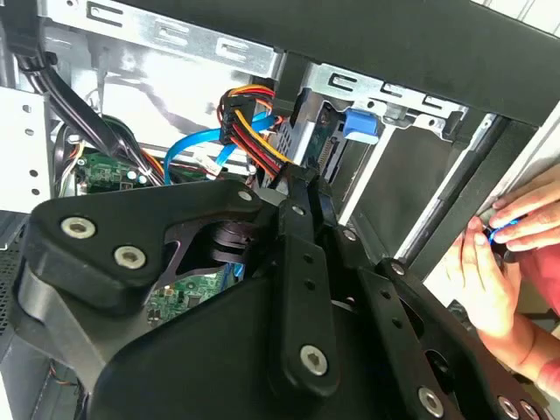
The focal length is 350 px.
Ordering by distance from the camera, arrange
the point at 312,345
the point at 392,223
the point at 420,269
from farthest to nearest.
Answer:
1. the point at 392,223
2. the point at 420,269
3. the point at 312,345

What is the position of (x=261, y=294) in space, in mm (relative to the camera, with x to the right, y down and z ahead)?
(-4, 21, 85)

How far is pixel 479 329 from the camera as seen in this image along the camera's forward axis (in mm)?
563

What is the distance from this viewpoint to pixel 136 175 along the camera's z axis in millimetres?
319

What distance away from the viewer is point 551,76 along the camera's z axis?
6.02 inches

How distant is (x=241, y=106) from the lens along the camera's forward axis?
0.169m

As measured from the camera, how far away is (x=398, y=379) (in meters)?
0.069

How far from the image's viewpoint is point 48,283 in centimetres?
6.8

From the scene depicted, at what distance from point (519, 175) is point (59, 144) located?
1.582ft

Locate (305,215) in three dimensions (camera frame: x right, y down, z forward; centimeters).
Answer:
(1.0, 0.3, 12.3)

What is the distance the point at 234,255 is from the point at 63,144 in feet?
0.601

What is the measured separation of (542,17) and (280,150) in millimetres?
288

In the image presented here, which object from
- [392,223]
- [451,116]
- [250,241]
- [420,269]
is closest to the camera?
[250,241]

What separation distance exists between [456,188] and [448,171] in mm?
11

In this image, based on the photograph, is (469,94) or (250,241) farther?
(469,94)

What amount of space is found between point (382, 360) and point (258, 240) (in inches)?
2.18

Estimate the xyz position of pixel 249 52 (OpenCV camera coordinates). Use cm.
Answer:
(-1.1, -5.9, 13.2)

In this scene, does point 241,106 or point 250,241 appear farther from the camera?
point 241,106

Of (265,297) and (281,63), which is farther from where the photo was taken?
(281,63)

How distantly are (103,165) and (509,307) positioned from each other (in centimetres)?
54.8

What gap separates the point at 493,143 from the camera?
17.2 centimetres

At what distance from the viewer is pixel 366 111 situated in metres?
0.167

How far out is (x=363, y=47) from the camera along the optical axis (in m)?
0.134
